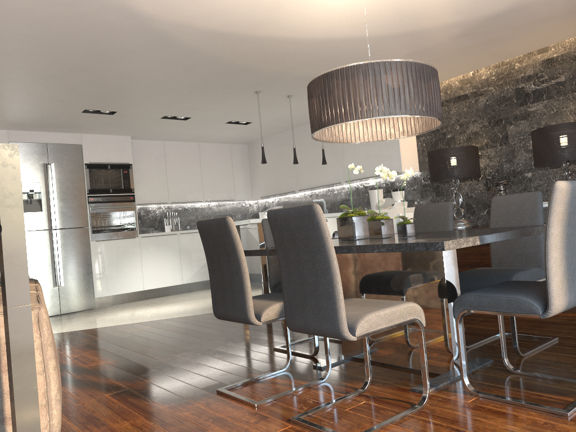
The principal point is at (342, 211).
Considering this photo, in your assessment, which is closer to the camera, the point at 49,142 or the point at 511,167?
the point at 511,167

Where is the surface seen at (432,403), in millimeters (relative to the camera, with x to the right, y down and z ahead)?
(417, 895, 2301)

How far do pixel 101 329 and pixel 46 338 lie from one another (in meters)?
3.41

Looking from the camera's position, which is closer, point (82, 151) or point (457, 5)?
point (457, 5)

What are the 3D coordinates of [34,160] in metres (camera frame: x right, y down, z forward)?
(-4.14, -0.68, 6.64)

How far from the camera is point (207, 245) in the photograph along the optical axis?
106 inches

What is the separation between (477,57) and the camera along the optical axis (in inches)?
208

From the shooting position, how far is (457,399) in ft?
7.62

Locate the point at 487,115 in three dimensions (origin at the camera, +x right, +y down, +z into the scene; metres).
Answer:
(1.72, -1.14, 5.88)

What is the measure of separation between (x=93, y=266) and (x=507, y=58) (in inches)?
240

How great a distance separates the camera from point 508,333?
3.40m

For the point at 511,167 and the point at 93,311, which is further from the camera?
the point at 93,311

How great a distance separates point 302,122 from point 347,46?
10.4 ft

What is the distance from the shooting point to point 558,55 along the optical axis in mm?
5223

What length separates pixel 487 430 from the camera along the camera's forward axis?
6.46ft

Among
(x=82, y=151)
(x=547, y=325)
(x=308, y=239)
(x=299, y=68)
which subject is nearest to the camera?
(x=308, y=239)

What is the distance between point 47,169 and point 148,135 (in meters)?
1.48

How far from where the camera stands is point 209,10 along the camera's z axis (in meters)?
3.59

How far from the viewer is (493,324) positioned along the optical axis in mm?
3758

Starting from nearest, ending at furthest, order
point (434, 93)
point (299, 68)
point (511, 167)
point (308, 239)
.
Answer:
point (308, 239)
point (434, 93)
point (299, 68)
point (511, 167)

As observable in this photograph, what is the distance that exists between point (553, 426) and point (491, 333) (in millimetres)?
1561

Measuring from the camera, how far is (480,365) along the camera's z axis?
2.76 metres

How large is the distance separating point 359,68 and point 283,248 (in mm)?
1091
